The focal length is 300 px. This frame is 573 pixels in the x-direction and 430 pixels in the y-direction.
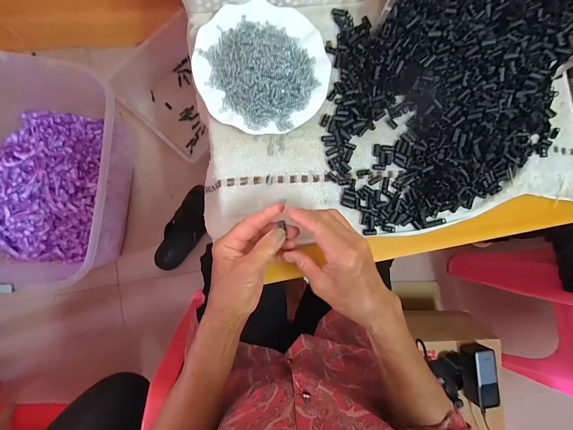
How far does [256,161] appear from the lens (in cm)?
42.8

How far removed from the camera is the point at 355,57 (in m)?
0.441

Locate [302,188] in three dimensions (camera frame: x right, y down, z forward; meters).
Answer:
(0.024, -0.038, 0.437)

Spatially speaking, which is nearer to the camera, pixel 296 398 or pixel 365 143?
pixel 296 398

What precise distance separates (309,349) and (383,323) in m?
0.164

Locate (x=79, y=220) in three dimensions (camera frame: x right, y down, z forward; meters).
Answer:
(-0.515, 0.014, 0.754)

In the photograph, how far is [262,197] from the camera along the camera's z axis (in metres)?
0.423

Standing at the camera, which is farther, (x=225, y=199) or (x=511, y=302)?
(x=511, y=302)

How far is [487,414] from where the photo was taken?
72.3 centimetres

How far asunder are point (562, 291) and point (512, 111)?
0.497 metres

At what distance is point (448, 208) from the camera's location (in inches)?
18.06

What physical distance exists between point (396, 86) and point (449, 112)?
85mm

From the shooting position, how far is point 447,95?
434 millimetres

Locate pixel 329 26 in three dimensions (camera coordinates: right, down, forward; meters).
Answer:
(0.066, -0.286, 0.460)

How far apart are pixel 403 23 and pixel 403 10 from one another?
0.048 feet

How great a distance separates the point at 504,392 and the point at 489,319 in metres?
1.510

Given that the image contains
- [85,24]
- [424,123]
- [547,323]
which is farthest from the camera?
[547,323]

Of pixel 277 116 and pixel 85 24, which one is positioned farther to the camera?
pixel 85 24

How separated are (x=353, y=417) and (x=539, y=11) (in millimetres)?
594

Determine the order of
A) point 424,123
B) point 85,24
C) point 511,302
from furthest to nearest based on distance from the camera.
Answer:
point 511,302
point 85,24
point 424,123

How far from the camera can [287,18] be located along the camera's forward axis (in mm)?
426

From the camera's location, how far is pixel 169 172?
0.915 metres

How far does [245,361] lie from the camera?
461mm
